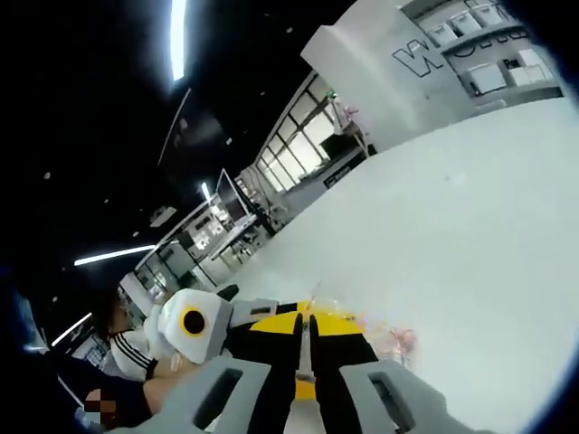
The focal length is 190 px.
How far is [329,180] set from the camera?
2.51m

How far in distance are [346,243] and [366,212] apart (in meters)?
0.11

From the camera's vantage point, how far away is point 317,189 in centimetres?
265.4

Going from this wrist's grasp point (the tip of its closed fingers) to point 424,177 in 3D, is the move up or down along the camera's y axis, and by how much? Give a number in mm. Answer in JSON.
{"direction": "up", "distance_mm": 174}

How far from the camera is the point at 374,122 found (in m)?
2.21

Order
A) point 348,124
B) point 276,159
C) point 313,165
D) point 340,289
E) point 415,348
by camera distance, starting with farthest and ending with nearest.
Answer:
point 276,159, point 313,165, point 348,124, point 340,289, point 415,348

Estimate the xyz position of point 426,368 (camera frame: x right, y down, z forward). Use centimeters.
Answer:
(10.0, 11.5, 9.7)

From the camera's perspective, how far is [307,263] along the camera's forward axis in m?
0.42

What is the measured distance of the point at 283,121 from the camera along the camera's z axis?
4.42 meters

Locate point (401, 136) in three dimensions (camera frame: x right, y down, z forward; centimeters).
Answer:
(131.8, -120.8, 209.9)

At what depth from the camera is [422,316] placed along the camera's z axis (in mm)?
146

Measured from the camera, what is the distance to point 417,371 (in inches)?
3.97

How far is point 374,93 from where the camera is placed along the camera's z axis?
192.3cm

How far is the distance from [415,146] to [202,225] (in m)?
6.22

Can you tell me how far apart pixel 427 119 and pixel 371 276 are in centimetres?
253.0

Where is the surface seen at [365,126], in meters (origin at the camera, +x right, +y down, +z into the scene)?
(0.890, -1.426, 2.342)

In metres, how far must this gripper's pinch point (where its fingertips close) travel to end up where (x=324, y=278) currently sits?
0.21

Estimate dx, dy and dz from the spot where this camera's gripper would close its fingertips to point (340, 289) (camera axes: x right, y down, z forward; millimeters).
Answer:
(46, 39, 144)

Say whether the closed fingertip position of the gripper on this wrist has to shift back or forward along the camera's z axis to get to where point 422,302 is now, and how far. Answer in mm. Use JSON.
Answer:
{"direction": "forward", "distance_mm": 31}

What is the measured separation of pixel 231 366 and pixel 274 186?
6.17 metres

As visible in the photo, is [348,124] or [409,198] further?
[348,124]

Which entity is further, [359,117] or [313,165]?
[313,165]

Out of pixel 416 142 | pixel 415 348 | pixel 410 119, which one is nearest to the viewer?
pixel 415 348

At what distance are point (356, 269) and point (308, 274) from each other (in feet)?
0.39

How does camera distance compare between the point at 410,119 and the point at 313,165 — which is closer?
the point at 410,119

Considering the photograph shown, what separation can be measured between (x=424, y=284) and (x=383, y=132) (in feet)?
8.71

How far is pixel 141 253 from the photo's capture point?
15.736 ft
